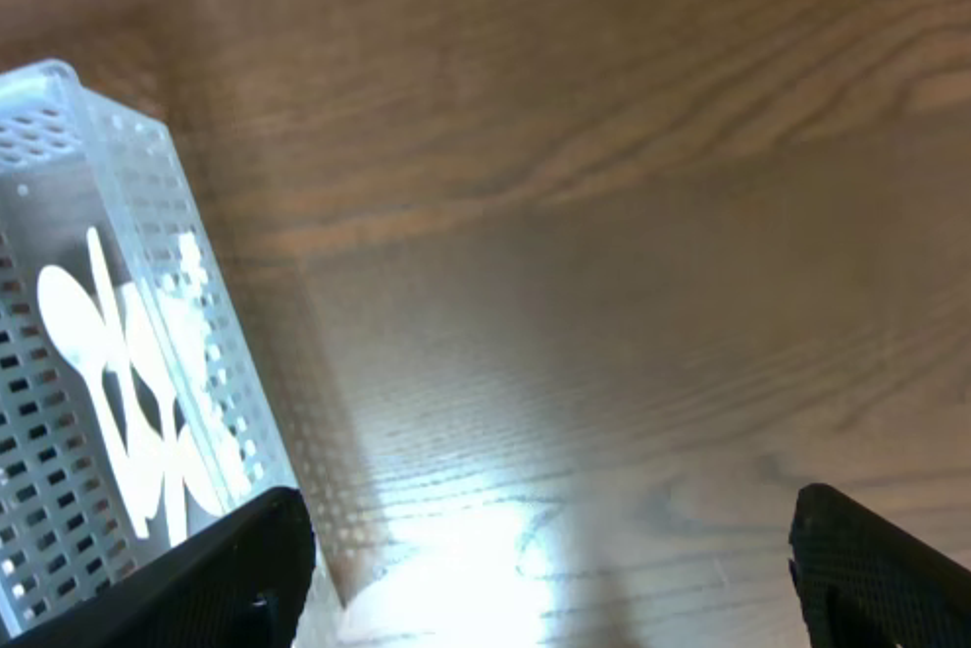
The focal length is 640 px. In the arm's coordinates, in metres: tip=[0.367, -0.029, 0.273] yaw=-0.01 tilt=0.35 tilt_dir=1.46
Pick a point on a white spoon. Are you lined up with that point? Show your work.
White spoon: at (67, 309)
Where the gripper would land: (523, 325)
Gap right in the picture ≈ -0.256 m
Gap up in the picture ≈ 0.010 m
Picture right, in the arm's axes = (cos(yaw), sin(yaw)) = (cos(-0.01), sin(-0.01)) = (1.000, -0.010)
Picture up, in the arm's axes = (-sin(yaw), cos(yaw)) = (0.010, 1.000)
Move = gap right · picture right + gap up · picture up = -0.256 · (1.000, -0.010) + 0.010 · (0.010, 1.000) = (-0.256, 0.013) m
Target = tip + move = (0.367, -0.029) + (-0.256, 0.013) = (0.111, -0.016) m
Distance to move = √((-0.256)² + 0.013²) = 0.256 m
Lined up (within 0.02 m)? 0.256 ≥ 0.02, so no
